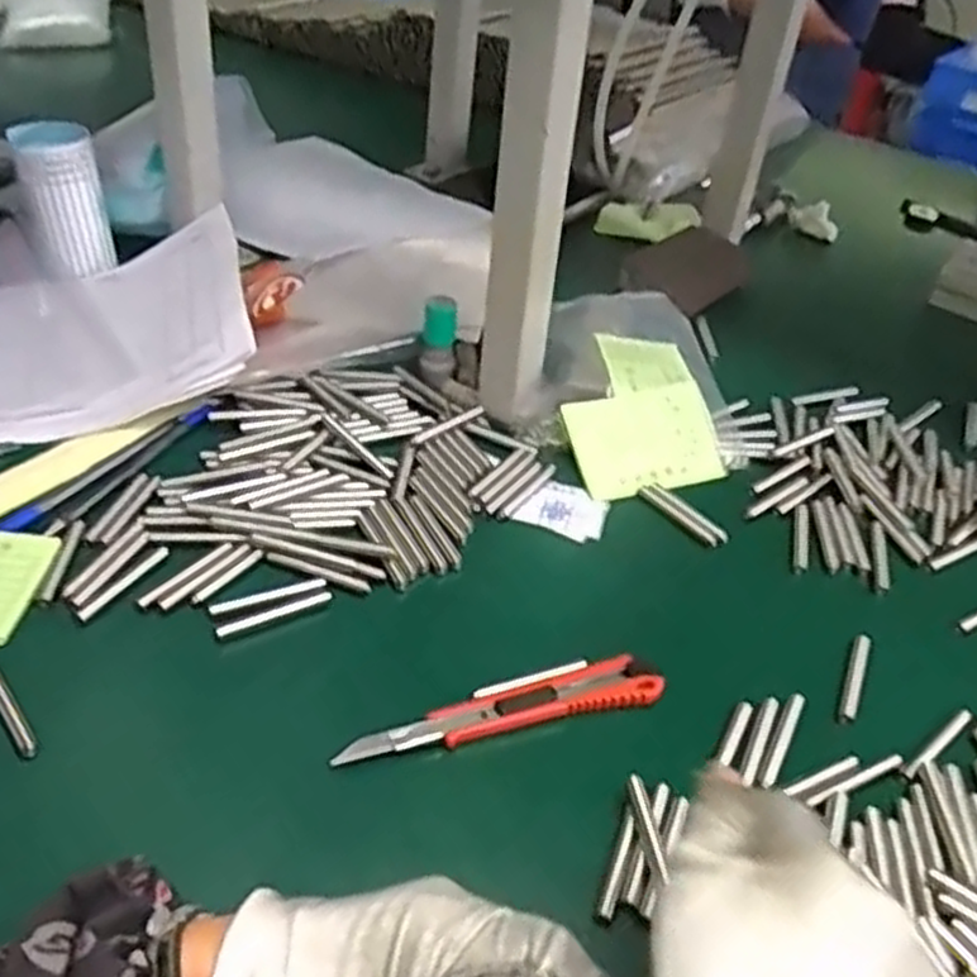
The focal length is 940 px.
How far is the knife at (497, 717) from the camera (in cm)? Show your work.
Edges: (340, 751), (664, 679)
Actual span across the view ~ 15.0 cm
Apparent span = sqrt((664 - 340)**2 + (751 - 679)**2) = 332 px
Distance = focal length * actual span / apparent span = 940 * 15.0 / 332 = 42.5 cm
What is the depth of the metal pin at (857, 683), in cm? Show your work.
Edges: (864, 634), (846, 722)
Actual span across the view ~ 4.5 cm
Apparent span = sqrt((864 - 846)**2 + (722 - 634)**2) = 90 px
Distance = focal length * actual span / apparent span = 940 * 4.5 / 90 = 47.0 cm
